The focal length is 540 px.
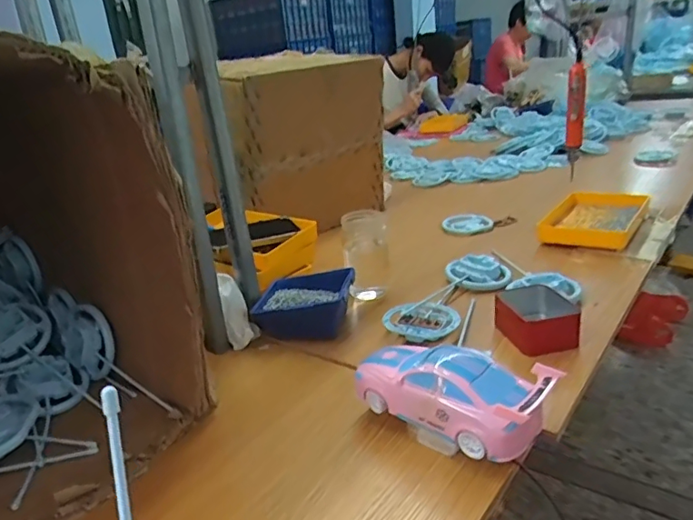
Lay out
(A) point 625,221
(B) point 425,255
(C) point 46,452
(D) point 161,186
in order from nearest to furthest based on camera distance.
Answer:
(D) point 161,186
(C) point 46,452
(A) point 625,221
(B) point 425,255

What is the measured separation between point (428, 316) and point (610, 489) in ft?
3.131

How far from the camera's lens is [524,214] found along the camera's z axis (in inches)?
51.86

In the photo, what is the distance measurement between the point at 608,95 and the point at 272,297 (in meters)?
1.205

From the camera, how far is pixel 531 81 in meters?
1.777

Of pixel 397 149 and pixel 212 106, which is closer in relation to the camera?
pixel 212 106

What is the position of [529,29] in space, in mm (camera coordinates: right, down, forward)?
(615, -780, 1860)

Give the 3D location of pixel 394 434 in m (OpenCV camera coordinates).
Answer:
(0.050, 0.184, 0.573)

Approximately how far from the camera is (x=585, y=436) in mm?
1514

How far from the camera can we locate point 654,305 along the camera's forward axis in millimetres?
1907

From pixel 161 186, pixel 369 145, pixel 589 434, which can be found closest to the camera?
pixel 161 186

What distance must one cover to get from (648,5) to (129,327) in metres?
1.541

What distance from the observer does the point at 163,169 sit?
0.530 metres

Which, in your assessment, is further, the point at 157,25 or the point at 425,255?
the point at 425,255

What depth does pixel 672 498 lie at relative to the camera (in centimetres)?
133.6

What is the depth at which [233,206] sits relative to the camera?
0.738 metres

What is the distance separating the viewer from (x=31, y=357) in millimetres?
691

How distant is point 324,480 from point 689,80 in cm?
161.7

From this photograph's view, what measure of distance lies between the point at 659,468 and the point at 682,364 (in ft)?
1.443

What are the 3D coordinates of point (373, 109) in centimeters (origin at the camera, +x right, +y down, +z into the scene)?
(5.5, -31.2, 112.1)

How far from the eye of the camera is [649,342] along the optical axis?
1.816 metres

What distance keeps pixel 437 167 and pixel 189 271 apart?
1030 mm

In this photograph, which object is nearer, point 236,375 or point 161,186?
point 161,186
